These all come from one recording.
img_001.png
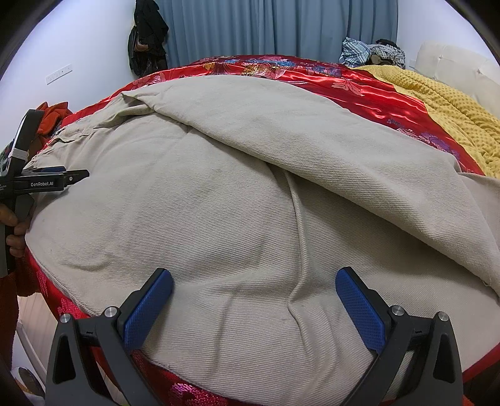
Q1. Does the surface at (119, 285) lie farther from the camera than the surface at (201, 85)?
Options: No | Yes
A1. No

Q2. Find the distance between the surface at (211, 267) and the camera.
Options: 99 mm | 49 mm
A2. 99 mm

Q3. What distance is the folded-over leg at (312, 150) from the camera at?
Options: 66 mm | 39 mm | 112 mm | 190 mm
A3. 112 mm

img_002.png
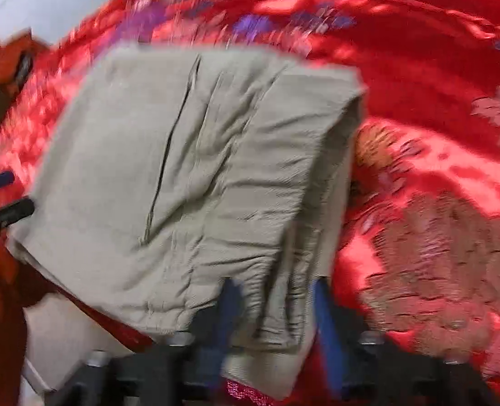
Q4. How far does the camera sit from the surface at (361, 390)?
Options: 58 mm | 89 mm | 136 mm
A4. 58 mm

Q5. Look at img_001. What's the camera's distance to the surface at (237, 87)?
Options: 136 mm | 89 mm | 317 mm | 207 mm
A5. 207 mm

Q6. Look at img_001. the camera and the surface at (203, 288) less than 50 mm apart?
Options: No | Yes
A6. No

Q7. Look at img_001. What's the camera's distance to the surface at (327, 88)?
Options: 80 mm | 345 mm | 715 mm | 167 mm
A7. 345 mm

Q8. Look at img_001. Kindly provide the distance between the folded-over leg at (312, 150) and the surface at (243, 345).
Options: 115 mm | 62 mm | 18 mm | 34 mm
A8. 115 mm

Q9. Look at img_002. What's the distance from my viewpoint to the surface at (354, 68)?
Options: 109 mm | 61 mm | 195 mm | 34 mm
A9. 195 mm

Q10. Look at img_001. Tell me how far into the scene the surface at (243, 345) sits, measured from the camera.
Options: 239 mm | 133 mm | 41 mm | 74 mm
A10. 74 mm

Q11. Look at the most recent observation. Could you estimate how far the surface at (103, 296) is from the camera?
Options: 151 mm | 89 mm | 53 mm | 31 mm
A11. 151 mm

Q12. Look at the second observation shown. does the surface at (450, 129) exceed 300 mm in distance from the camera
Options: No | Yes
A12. No

